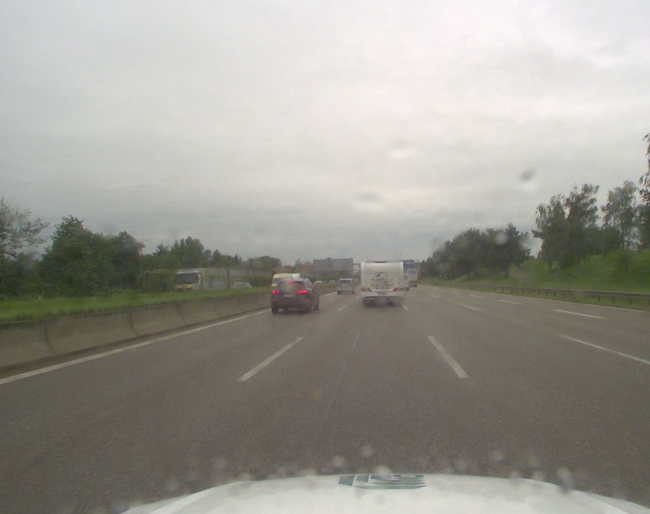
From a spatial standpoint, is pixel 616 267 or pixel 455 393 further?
pixel 616 267

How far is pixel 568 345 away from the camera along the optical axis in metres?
11.2

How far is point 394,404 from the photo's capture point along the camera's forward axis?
6355 mm

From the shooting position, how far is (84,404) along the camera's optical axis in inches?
266

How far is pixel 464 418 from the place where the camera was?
5.54 meters

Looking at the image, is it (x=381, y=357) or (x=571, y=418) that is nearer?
(x=571, y=418)

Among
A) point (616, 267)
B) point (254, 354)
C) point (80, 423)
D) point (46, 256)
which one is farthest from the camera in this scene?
point (46, 256)

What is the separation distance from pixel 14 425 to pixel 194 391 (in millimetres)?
2136

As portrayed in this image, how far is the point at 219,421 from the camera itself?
5.82m

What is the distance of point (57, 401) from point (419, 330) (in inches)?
411

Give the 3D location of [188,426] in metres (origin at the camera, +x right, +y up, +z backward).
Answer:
(-1.41, -1.79, -5.65)

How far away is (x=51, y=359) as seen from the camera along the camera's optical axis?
1073 centimetres

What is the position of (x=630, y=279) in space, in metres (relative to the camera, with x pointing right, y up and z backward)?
(29.72, -2.22, -47.46)

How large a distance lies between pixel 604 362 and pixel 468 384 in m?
3.40

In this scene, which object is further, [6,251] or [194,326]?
[6,251]

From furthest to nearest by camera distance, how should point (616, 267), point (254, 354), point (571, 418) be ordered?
1. point (616, 267)
2. point (254, 354)
3. point (571, 418)

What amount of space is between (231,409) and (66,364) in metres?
5.36

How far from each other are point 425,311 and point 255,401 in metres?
19.2

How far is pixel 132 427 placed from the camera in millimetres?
5654

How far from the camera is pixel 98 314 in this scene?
42.4 ft

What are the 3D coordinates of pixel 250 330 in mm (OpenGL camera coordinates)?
(-2201, -2270, -16414)

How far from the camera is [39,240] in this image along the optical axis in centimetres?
5913

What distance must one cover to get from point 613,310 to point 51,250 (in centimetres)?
6566
